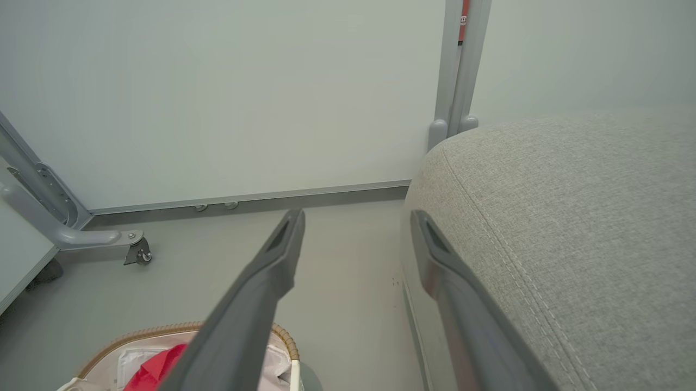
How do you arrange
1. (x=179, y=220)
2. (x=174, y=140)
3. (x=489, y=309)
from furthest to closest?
1. (x=179, y=220)
2. (x=174, y=140)
3. (x=489, y=309)

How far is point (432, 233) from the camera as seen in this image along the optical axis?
9.2 cm

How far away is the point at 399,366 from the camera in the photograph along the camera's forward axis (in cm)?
44.6

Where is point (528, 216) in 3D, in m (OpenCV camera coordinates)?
(0.146, 0.001, 0.213)

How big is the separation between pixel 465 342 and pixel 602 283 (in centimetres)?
16.4

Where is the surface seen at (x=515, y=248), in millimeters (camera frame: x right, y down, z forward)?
(129, 27, 202)

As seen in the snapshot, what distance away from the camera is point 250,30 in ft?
1.588

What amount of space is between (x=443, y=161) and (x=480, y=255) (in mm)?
146

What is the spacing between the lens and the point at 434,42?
50.7 centimetres

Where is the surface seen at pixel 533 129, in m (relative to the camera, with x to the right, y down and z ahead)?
(0.212, -0.098, 0.299)

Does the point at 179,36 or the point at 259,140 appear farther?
the point at 259,140

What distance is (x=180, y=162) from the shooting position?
0.646 metres

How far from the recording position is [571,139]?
0.265 m

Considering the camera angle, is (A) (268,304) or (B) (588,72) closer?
(A) (268,304)

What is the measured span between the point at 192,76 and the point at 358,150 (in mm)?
381

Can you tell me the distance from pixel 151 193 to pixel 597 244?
2.894 ft

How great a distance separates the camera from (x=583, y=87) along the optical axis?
56.1 centimetres

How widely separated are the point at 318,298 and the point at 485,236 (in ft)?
1.344

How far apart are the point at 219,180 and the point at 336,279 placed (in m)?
0.399

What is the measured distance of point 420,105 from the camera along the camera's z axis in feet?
1.908

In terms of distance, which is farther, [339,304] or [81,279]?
[81,279]

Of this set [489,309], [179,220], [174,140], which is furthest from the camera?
[179,220]

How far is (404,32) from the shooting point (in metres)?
0.495
